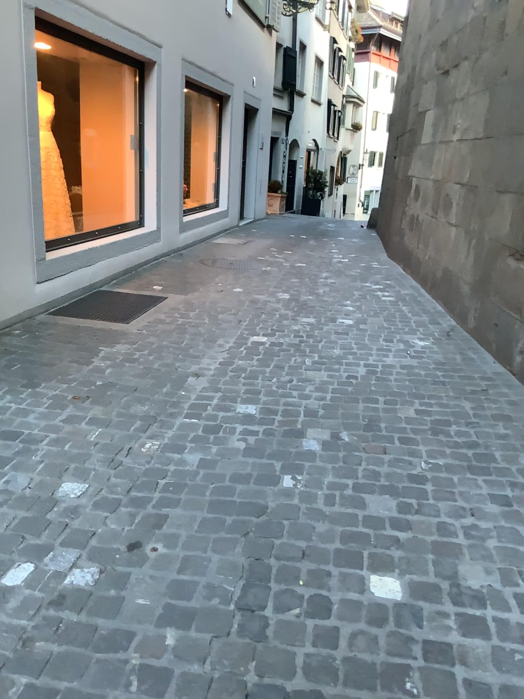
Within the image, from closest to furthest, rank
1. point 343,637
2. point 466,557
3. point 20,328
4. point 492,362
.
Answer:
1. point 343,637
2. point 466,557
3. point 492,362
4. point 20,328

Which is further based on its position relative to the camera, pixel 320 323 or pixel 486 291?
pixel 320 323

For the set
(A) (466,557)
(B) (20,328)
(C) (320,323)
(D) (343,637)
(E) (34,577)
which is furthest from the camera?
(C) (320,323)

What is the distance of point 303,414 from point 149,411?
756mm

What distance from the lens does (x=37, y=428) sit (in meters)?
2.71

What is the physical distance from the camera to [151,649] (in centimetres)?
158

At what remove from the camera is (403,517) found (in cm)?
216

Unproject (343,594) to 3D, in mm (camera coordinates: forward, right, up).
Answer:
(1778, 236, -709)

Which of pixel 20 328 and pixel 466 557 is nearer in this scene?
pixel 466 557

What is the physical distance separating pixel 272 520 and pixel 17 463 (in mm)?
1059

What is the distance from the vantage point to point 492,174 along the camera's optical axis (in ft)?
14.0

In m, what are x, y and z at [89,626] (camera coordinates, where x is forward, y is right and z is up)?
(1.66, -0.47, -0.75)

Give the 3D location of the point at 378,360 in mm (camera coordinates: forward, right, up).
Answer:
(3761, 715, -66)

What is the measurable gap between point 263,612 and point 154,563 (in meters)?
0.40

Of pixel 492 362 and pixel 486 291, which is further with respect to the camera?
pixel 486 291

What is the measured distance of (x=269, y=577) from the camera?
72.6 inches

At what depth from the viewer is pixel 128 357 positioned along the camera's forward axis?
368 centimetres

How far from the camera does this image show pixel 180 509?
7.23 feet

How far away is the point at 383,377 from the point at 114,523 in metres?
1.88

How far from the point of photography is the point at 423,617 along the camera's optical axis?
5.58 feet

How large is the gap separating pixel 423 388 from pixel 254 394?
92 cm

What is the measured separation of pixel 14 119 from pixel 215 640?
3.45 meters

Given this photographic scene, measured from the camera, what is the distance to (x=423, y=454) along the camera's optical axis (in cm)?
260
